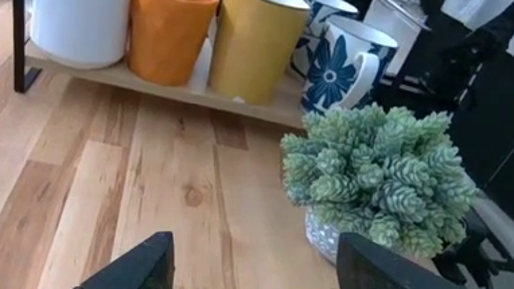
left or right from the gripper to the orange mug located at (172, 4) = left
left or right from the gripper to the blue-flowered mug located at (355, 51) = right
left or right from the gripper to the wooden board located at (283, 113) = right
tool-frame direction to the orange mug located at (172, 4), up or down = up
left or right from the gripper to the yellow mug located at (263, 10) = right
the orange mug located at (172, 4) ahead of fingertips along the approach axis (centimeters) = 35.6
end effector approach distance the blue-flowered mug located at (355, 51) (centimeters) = 38.4
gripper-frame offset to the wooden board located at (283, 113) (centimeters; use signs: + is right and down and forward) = [6.1, 5.0, 41.4]
